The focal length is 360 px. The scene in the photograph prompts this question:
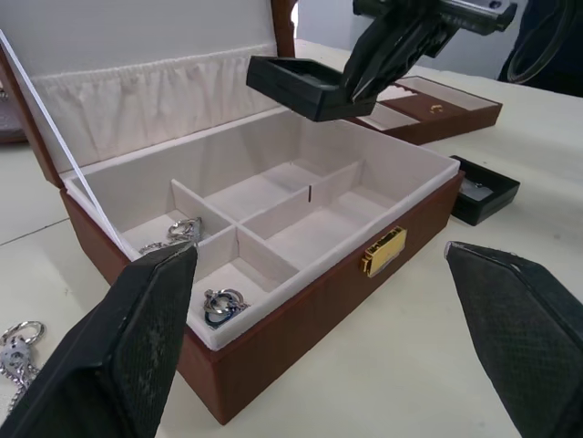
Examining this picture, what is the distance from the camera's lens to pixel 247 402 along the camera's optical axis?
0.169 metres

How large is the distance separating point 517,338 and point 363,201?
0.245m

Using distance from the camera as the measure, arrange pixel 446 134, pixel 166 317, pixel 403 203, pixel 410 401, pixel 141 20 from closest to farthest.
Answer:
pixel 166 317, pixel 410 401, pixel 403 203, pixel 141 20, pixel 446 134

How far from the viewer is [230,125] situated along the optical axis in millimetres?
309

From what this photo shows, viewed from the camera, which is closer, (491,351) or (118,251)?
(491,351)

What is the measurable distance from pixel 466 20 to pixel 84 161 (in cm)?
26.3

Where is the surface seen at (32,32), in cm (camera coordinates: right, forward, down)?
(-15.7, 21.6, -11.1)

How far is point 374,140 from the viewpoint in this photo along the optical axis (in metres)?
0.296

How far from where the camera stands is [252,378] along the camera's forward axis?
15.8cm

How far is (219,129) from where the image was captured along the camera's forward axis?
0.299 m

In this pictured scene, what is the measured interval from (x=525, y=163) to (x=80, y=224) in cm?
42.5

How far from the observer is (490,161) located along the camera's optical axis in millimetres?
392

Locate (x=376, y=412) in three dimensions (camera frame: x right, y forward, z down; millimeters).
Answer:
(41, 171, 94)

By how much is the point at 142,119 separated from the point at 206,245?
0.119 metres

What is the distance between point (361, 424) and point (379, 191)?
18.8 centimetres

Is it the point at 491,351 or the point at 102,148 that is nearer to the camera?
the point at 491,351

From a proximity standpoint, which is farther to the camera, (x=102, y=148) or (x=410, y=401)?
(x=102, y=148)

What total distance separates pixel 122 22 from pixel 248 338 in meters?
0.232

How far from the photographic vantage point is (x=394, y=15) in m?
0.217

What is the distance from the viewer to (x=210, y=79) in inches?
11.82

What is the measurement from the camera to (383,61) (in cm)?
21.5

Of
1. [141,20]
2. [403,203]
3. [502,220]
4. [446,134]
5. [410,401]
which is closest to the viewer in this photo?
[410,401]

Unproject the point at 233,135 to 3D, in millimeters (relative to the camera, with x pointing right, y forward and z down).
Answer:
(-49, 302, -67)
